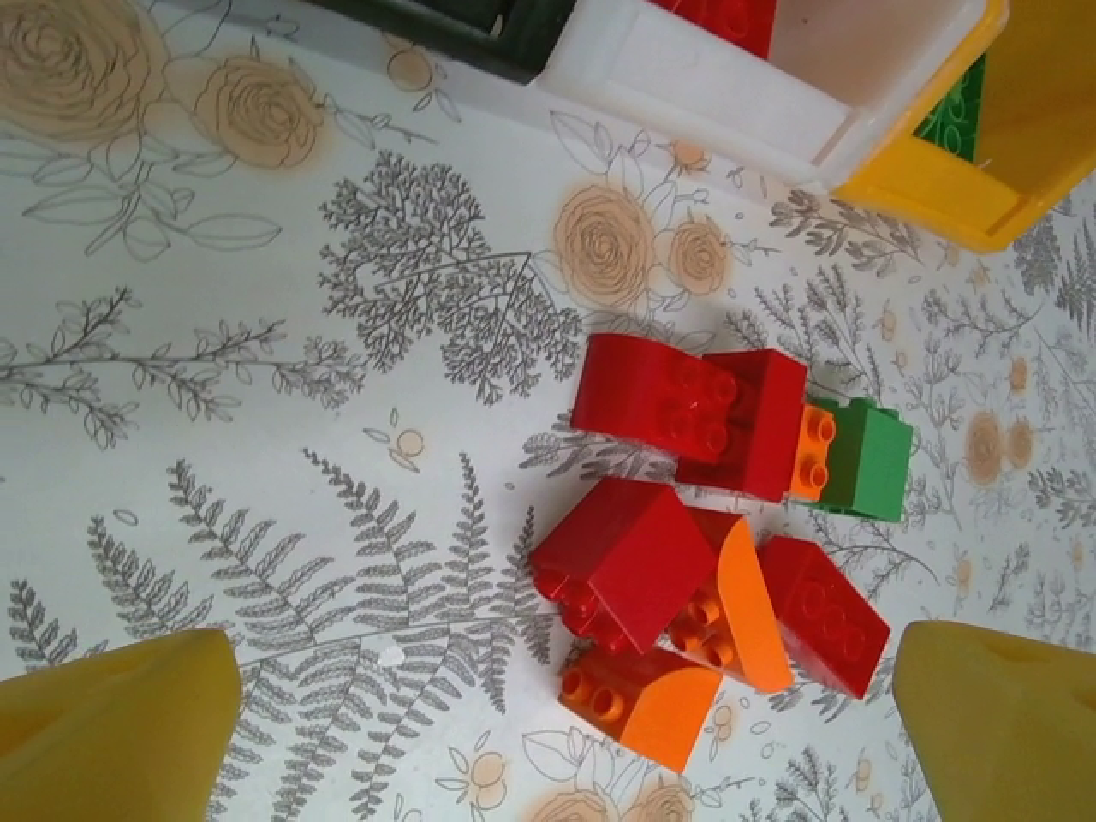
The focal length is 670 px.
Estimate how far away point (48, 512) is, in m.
0.140
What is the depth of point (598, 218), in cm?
21.7
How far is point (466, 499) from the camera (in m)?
0.192
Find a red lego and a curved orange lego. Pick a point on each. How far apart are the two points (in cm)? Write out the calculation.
Red lego: pixel (834, 634), depth ~ 24.6 cm
Curved orange lego: pixel (648, 701), depth ~ 18.8 cm
Difference across the image ~ 7.7 cm
Depth difference = 24.6 - 18.8 = 5.8 cm
Total distance = sqrt(difference across the image**2 + depth difference**2) = sqrt(7.7**2 + 5.8**2) = 9.6 cm
